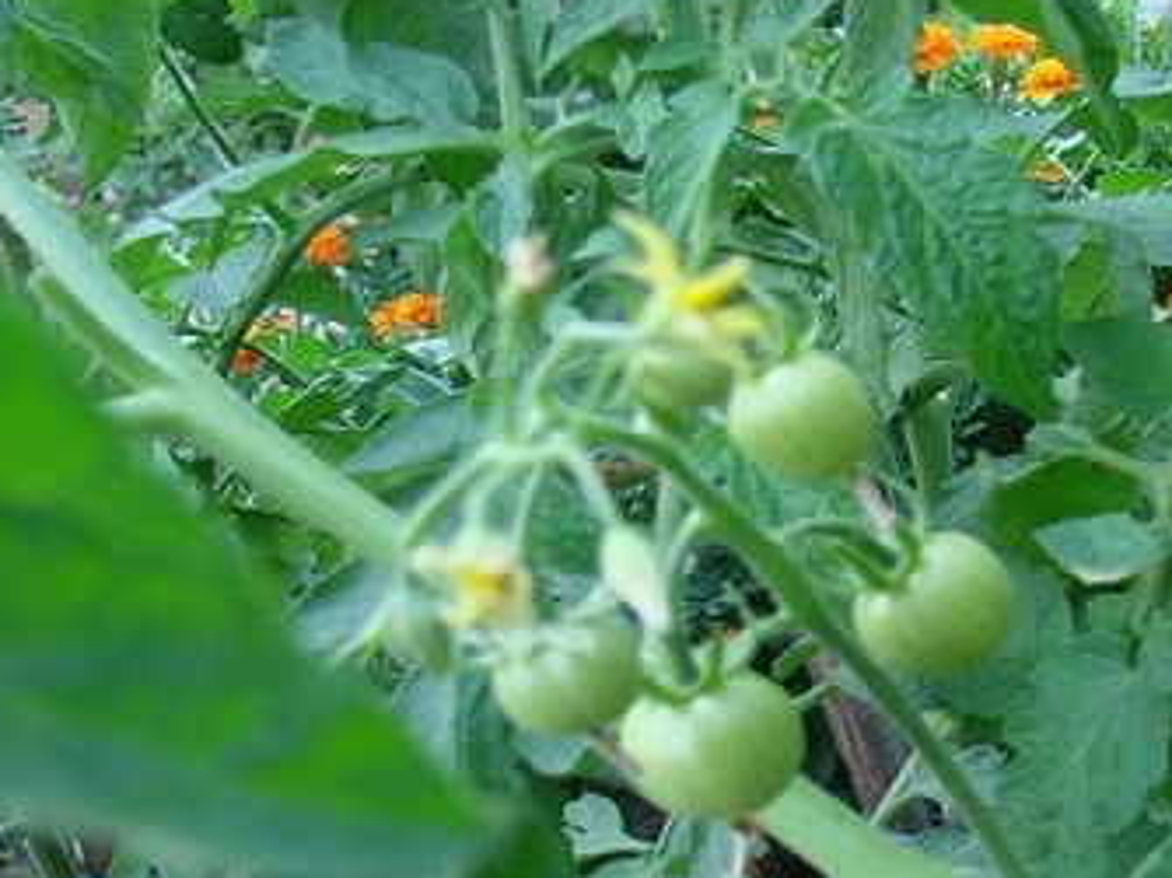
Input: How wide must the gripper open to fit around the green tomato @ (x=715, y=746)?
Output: Approx. 2.4 cm.
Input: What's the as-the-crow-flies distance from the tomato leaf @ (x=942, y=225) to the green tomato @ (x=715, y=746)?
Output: Approx. 17.0 cm.
